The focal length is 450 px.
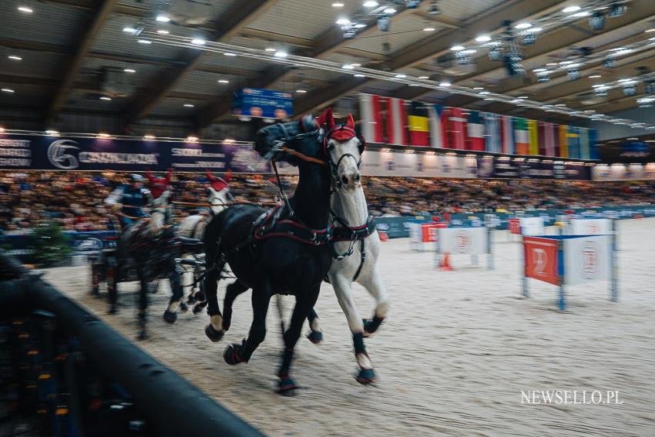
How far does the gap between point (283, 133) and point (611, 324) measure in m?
4.75

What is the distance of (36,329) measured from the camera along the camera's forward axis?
245 cm

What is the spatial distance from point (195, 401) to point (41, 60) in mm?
21627

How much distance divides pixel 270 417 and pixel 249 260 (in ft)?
4.25

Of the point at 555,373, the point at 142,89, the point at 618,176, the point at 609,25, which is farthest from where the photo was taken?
the point at 618,176

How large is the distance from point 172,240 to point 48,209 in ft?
45.8

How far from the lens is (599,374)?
389cm

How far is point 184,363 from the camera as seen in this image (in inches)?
178

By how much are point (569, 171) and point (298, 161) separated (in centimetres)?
3993

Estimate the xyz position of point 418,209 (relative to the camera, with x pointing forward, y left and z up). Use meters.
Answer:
(27.55, -5.49, 0.56)

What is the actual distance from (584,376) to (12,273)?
4.52 m

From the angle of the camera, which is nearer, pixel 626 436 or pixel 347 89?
pixel 626 436

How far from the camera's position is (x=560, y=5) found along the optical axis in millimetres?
15438

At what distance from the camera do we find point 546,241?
263 inches

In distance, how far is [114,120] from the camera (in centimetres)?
2417

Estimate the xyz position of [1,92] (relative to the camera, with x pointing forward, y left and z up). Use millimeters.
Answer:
(20859, 14972, 5762)

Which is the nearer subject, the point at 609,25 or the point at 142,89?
the point at 609,25

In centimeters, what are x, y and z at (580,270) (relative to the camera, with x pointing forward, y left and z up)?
(653, -364, -74)

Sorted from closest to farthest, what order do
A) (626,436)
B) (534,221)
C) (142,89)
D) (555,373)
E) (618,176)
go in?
(626,436), (555,373), (534,221), (142,89), (618,176)

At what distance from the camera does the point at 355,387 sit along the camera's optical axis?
378 centimetres

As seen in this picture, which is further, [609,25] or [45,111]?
[45,111]

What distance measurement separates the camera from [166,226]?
20.0ft

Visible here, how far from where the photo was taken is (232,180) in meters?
23.5
